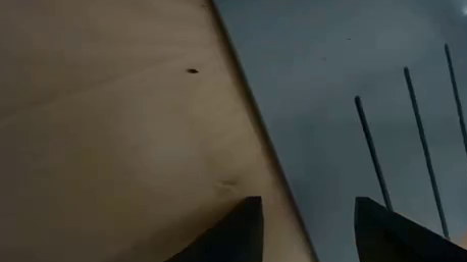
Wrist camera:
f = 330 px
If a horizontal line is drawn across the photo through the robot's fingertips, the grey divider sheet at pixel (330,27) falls above it.
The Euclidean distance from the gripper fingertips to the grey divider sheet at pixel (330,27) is 6.8 centimeters.
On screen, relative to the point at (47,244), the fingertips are higher.
